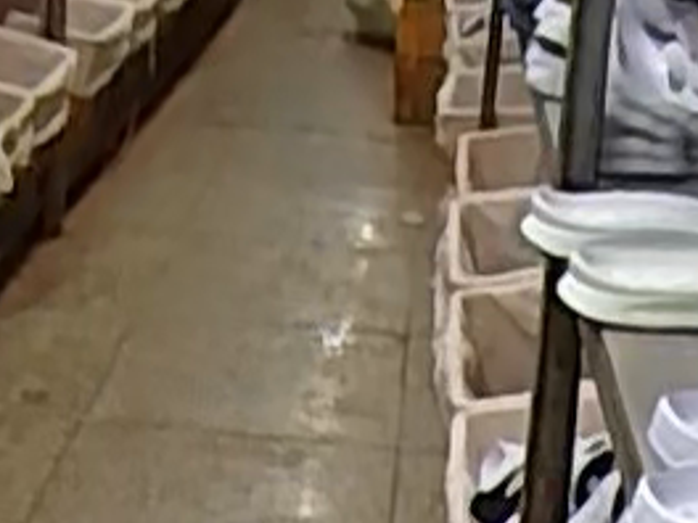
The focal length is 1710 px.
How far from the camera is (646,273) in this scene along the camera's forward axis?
4.285 ft

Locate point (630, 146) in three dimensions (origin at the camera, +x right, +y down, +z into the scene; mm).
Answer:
(268, -109, 1629)

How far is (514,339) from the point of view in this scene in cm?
257.6

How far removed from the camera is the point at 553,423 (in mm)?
1753

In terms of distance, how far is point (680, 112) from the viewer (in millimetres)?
1625

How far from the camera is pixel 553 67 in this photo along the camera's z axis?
2.04 m

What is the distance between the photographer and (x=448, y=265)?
2816mm

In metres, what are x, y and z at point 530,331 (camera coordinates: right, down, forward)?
(0.277, 0.107, 2.613)

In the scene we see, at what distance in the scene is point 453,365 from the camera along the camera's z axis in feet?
7.88

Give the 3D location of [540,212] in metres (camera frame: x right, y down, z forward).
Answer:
(0.162, -0.041, 1.441)

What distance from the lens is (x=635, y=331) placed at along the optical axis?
1251mm

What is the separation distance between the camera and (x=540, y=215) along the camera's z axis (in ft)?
4.69
